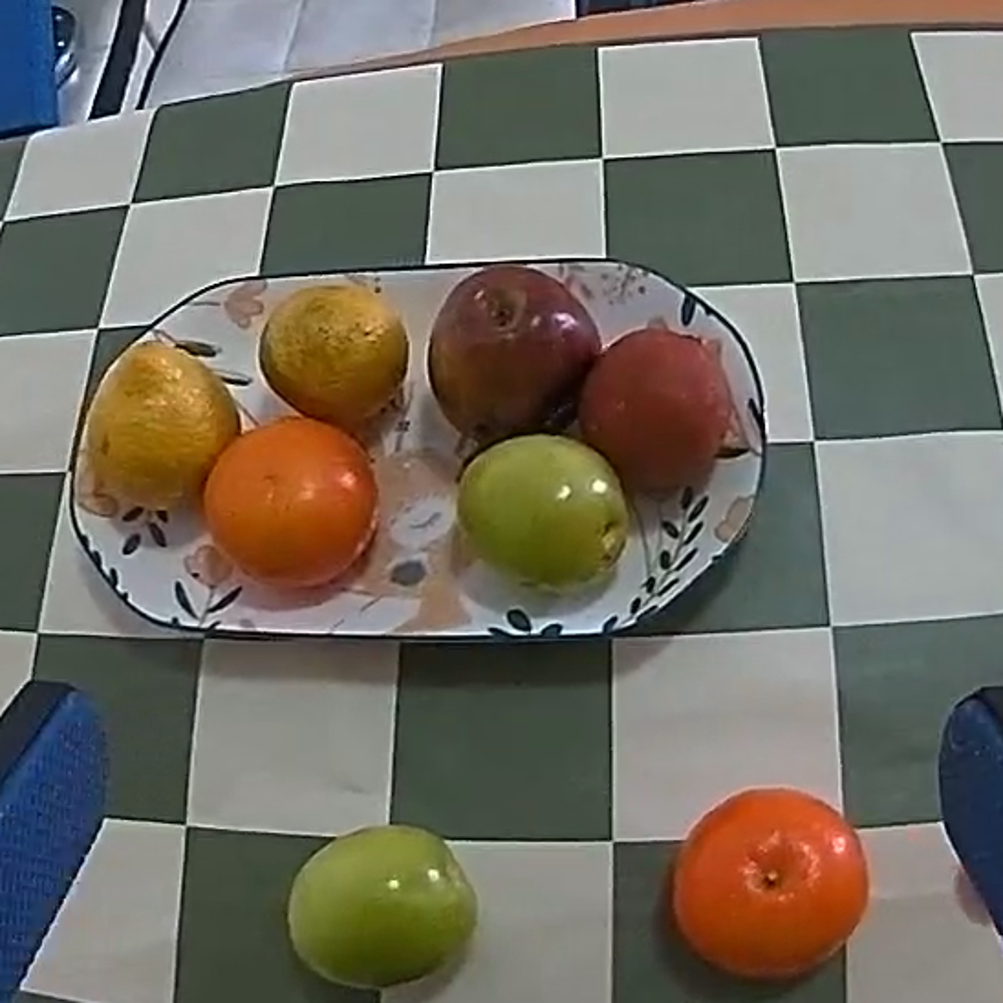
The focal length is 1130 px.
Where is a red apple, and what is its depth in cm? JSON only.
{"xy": [511, 343], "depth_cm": 39.8}
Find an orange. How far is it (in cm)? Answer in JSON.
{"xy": [288, 500], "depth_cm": 38.9}
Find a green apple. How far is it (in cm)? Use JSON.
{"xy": [379, 905], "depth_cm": 32.2}
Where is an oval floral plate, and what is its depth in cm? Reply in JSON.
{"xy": [420, 582], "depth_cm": 41.7}
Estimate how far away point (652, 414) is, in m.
0.384
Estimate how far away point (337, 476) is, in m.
0.397
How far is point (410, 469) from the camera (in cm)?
44.3
